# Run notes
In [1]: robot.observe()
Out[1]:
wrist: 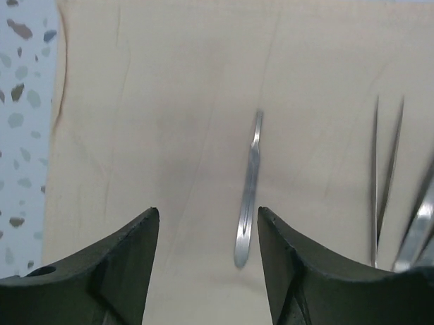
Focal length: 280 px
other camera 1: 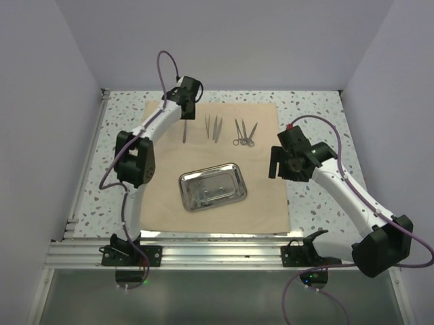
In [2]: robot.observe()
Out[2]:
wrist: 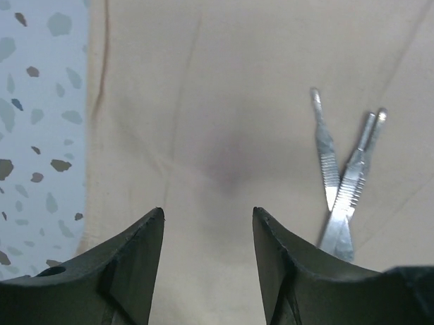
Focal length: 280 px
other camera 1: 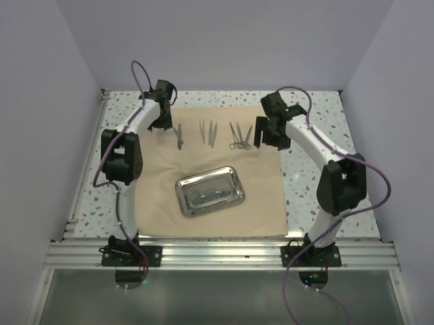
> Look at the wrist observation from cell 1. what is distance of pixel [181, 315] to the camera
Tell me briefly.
I'd say 25.2 centimetres.
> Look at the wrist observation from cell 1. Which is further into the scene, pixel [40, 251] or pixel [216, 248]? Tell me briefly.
pixel [40, 251]
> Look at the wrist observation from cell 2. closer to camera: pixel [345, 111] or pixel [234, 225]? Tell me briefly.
Pixel [345, 111] is in front.
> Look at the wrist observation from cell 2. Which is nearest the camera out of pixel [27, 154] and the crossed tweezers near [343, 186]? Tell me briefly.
That's the crossed tweezers near [343, 186].
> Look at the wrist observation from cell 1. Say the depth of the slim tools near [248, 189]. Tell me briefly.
Roughly 23.0 centimetres.
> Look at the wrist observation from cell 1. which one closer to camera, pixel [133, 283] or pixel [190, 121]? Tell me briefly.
Pixel [133, 283] is closest.
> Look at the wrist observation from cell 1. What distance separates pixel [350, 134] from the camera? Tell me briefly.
Somewhere near 21.0 centimetres.
